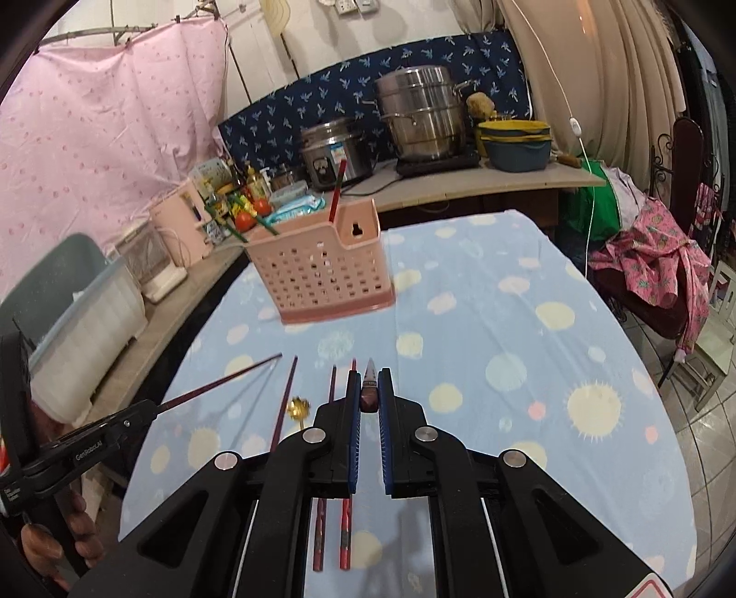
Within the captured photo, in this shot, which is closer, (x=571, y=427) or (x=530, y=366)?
(x=571, y=427)

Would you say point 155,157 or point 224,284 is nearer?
point 224,284

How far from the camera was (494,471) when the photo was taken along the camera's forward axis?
63 mm

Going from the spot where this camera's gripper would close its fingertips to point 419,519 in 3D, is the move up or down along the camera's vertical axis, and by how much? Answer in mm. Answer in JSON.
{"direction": "down", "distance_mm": 136}

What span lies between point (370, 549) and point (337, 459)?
18.7 centimetres

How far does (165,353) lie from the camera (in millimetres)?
474

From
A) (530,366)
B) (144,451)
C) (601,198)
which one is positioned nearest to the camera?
(530,366)

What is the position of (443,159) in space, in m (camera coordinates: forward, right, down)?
(0.796, 0.233, -0.474)

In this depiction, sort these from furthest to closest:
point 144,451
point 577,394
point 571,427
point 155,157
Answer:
point 155,157
point 144,451
point 577,394
point 571,427

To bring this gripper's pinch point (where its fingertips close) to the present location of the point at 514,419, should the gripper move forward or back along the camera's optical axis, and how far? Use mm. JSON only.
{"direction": "forward", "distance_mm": 99}

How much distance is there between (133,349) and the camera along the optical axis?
467 mm

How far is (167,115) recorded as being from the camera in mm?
765

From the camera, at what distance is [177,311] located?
532 millimetres

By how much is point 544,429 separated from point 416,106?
87.8 cm

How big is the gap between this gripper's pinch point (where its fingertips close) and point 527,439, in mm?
180

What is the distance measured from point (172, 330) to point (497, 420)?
582mm

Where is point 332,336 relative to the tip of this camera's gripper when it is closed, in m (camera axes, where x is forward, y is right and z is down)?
(0.261, -0.052, 0.001)

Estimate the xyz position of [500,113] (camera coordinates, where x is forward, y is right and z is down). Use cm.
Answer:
(82.2, 50.2, -75.2)

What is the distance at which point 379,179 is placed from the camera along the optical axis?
939 mm

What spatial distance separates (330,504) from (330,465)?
0.199 metres

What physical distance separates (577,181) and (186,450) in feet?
3.317

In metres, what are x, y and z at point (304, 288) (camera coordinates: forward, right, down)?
(0.398, -0.093, -0.029)

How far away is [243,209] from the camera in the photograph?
3.305 feet

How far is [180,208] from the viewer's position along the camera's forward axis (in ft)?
2.256

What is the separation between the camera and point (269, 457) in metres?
0.065

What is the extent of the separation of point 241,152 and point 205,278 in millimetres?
955

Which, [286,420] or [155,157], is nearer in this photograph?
[286,420]
